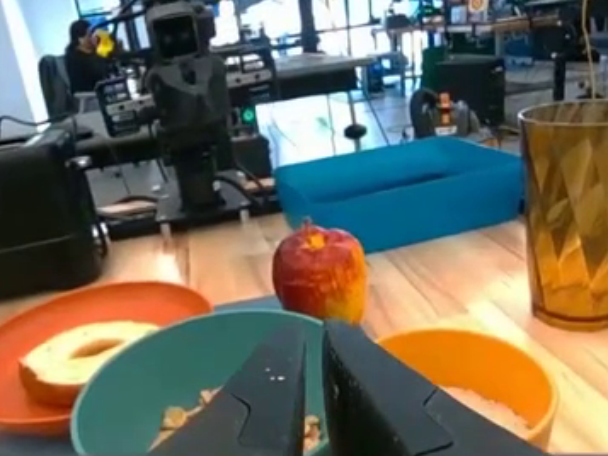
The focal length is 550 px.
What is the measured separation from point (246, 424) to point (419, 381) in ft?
0.088

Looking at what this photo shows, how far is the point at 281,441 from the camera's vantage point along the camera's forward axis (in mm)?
61

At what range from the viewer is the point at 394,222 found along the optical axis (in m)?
0.590

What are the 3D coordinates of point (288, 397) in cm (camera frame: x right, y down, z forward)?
(-0.2, 2.2, 7.2)

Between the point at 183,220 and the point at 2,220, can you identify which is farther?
the point at 183,220

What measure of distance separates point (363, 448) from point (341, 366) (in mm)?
13

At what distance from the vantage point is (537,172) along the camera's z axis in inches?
15.81

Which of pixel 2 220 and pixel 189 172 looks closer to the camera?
pixel 2 220

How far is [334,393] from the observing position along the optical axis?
0.096m

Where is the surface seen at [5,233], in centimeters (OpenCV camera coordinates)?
(-31.3, 0.6, 55.9)

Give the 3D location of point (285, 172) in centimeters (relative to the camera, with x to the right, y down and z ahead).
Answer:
(-2.6, -7.1, 71.8)

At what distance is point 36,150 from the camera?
0.552 meters

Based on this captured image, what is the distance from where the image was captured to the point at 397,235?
1.963 ft

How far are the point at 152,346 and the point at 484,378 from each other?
0.195m

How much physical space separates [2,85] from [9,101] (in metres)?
0.136

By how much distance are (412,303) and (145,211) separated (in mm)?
434

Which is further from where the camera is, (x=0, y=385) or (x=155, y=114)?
(x=155, y=114)

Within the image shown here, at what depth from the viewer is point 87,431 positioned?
0.870ft

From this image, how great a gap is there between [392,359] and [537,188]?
358mm

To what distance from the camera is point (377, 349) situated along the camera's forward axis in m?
0.089

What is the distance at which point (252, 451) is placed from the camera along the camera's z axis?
2.23 inches

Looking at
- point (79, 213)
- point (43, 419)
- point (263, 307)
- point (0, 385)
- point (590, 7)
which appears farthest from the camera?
point (590, 7)

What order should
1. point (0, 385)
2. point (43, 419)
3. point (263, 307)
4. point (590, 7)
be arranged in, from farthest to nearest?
point (590, 7) → point (263, 307) → point (0, 385) → point (43, 419)
